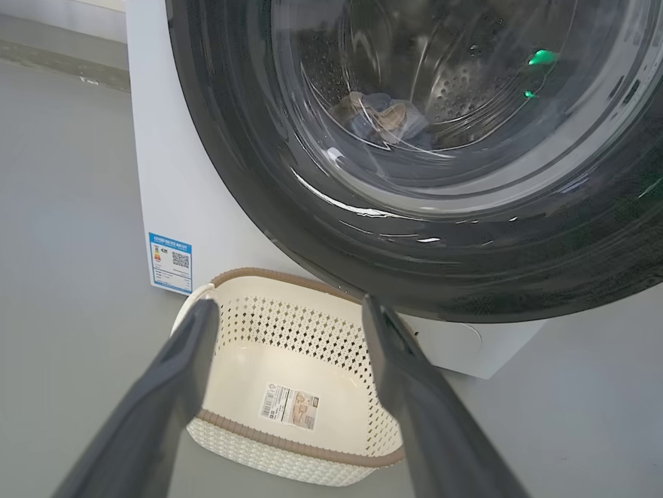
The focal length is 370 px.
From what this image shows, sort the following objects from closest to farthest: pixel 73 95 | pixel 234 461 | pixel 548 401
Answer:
pixel 234 461, pixel 548 401, pixel 73 95

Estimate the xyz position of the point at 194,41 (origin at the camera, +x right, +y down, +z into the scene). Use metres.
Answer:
(-0.122, -0.184, 0.309)

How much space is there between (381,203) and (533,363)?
19.28 inches

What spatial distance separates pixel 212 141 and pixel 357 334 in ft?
1.08

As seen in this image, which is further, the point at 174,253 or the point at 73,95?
the point at 73,95

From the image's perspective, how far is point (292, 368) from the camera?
547mm

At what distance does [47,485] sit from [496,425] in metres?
0.58

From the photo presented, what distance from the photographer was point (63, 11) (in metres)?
0.91

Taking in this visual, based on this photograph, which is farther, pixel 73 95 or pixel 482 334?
pixel 73 95

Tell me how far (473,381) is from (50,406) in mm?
605

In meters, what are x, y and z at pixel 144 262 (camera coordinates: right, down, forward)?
(-0.326, 0.024, 0.613)

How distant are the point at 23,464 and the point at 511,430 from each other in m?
0.63

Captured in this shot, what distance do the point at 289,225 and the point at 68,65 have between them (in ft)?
3.02

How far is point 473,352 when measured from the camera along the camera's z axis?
569mm

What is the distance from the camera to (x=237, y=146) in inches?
14.54

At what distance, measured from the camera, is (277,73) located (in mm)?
358

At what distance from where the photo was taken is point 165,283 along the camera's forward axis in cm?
56.2

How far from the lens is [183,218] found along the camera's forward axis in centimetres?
47.4

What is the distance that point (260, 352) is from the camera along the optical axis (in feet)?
1.80

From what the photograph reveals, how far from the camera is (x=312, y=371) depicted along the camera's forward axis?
1.806 feet

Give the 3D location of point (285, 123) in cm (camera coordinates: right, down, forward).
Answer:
(-4.8, -13.0, 37.4)

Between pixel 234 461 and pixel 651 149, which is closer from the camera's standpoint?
pixel 651 149

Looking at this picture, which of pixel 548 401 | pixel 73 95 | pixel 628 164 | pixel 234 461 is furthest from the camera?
pixel 73 95
